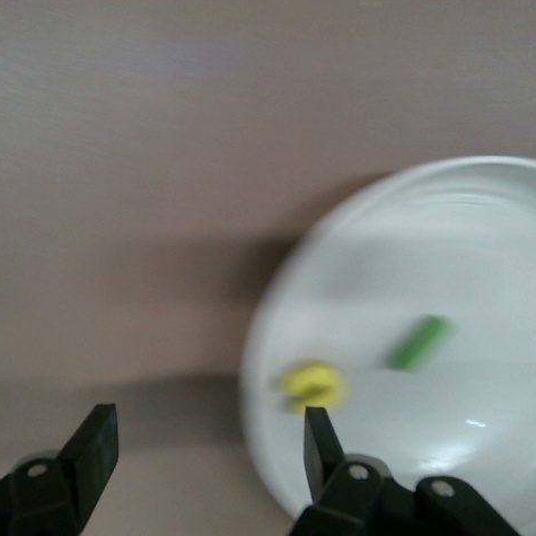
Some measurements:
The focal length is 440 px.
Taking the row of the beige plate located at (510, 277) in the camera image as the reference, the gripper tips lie below it.
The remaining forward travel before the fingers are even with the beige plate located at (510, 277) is 50 mm.
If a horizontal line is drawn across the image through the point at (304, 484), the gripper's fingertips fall above it.
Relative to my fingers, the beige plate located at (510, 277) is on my right.
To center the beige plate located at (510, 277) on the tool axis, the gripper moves 141 mm right and 49 mm up.
